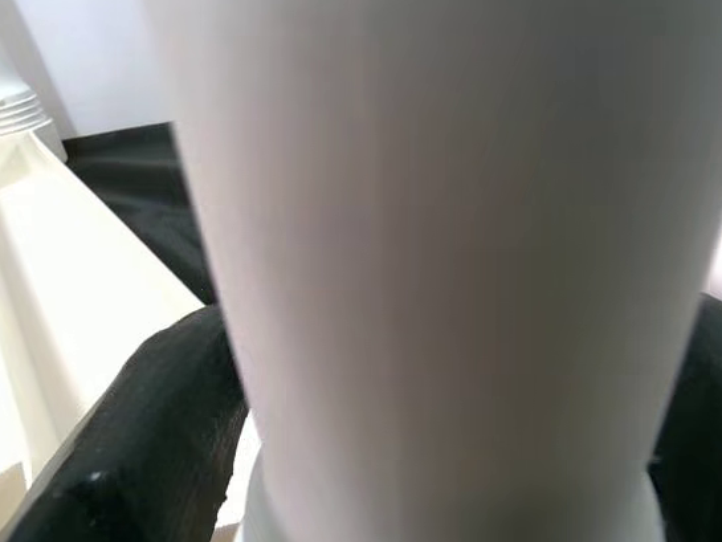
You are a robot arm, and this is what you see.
* **the surface at <469, 24>-the surface at <260, 514> closer to camera:** The surface at <469, 24>.
